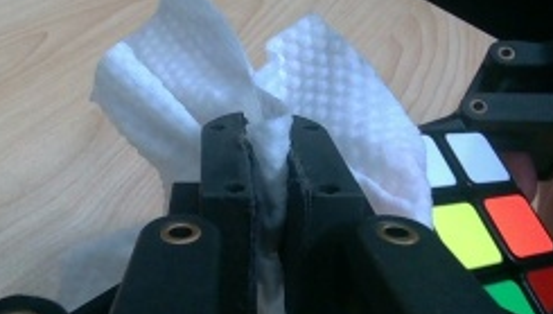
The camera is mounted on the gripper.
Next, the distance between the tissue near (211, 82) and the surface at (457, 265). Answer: about 0.067m
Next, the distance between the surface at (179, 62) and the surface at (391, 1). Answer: about 0.357m
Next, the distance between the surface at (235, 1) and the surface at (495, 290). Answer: about 0.288m
